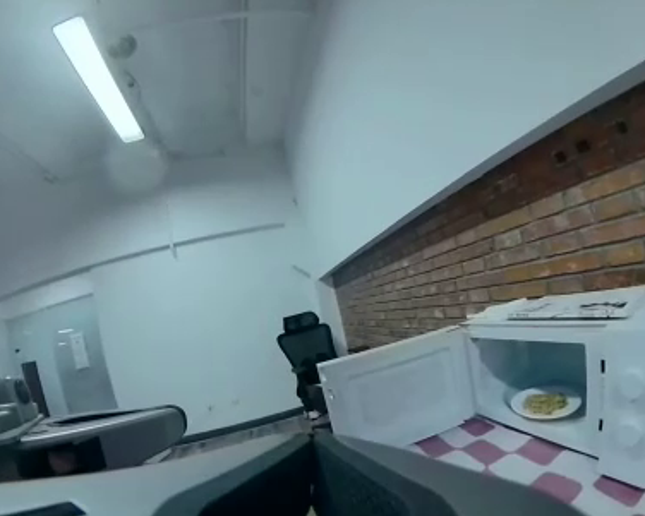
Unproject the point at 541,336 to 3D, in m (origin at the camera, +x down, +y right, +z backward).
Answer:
(0.124, 0.394, -0.372)

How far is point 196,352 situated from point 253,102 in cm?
260.0

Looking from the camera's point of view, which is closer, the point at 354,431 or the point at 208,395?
the point at 354,431

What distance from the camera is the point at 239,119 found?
2.641 m

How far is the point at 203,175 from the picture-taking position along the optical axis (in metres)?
2.867

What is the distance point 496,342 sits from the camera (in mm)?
596

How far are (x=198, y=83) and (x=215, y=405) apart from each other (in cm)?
316.0

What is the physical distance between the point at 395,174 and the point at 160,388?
116.69 inches

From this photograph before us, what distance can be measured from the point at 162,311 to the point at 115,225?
1.137 m

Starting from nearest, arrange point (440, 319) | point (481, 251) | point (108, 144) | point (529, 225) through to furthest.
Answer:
1. point (529, 225)
2. point (481, 251)
3. point (440, 319)
4. point (108, 144)

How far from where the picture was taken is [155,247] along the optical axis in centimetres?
259.5

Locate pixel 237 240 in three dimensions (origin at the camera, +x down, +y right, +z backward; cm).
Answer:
(-20.5, -93.3, -282.8)

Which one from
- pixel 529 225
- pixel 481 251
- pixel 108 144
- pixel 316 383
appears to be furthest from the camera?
pixel 108 144

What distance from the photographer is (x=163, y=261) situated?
102.21 inches

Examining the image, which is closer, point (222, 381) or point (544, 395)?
point (544, 395)

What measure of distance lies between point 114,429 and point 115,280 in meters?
3.192

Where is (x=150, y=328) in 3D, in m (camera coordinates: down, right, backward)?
(0.695, -1.867, -2.425)

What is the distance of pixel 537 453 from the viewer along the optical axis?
0.324m

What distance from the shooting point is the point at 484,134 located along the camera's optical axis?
676 millimetres

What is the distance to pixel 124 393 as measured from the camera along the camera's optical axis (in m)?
2.201

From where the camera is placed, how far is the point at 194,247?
270.3 centimetres

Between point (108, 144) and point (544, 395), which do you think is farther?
point (108, 144)

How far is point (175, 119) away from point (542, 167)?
2899mm
